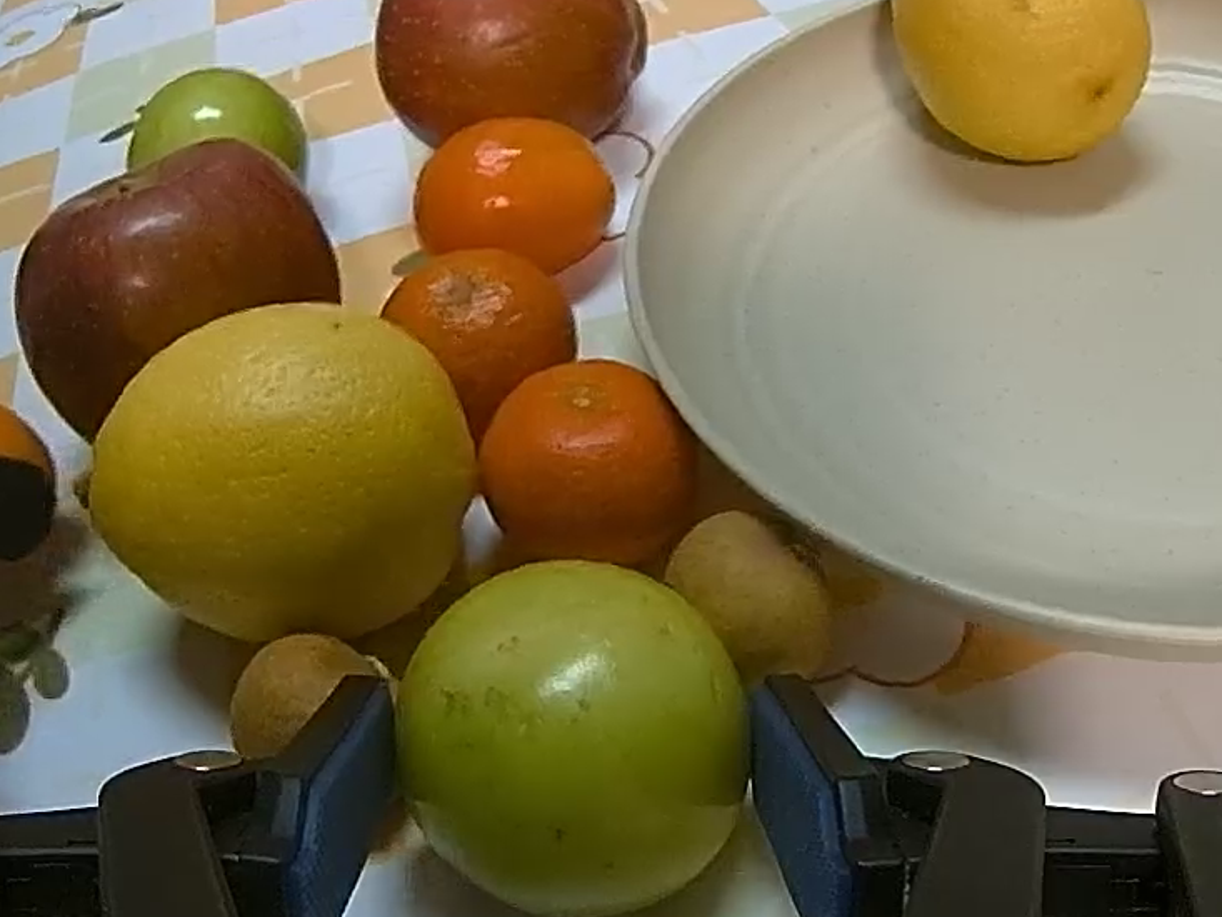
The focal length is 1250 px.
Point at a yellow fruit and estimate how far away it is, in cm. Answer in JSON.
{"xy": [282, 471], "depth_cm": 18.0}
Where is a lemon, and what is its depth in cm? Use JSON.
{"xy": [1014, 12], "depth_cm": 23.0}
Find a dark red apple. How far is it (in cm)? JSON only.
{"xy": [199, 237], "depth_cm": 22.2}
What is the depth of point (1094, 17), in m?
0.225
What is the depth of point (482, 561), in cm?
21.7
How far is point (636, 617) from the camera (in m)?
0.142
